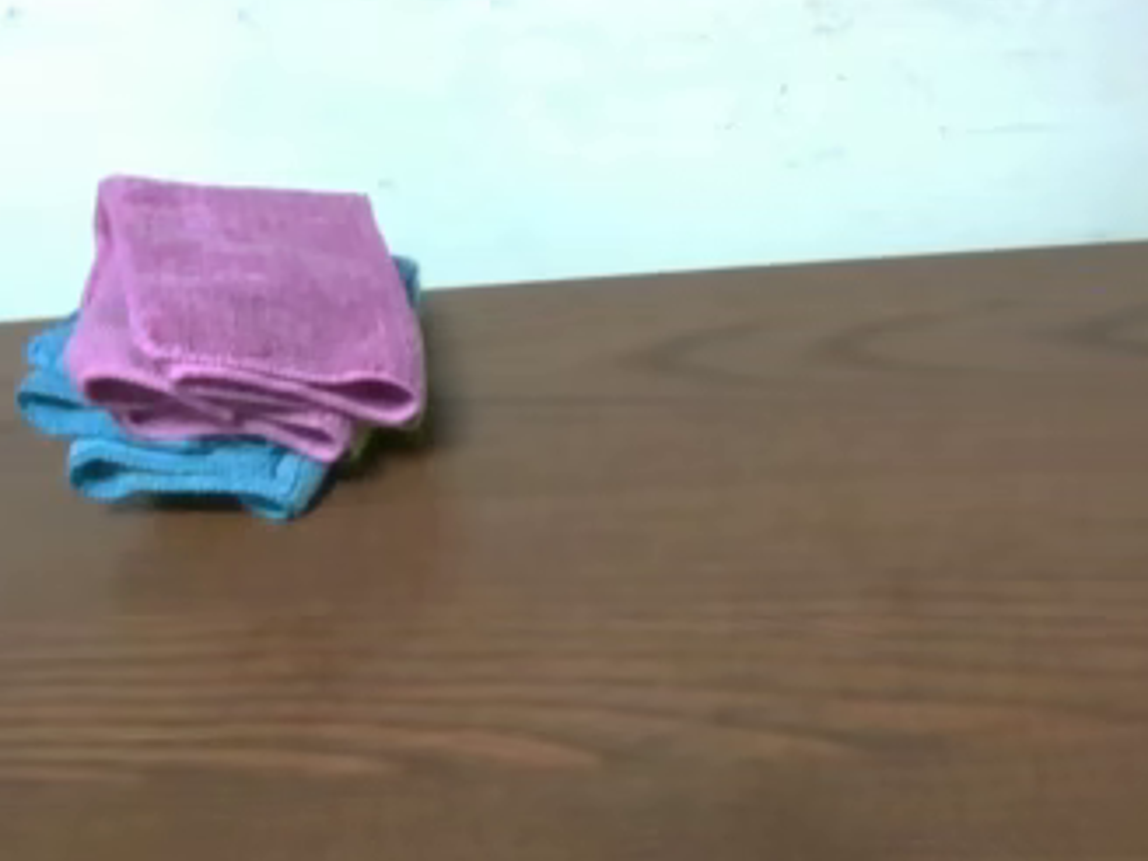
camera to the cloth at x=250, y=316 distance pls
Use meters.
~0.422 meters
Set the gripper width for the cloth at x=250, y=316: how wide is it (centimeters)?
~12.0 centimeters
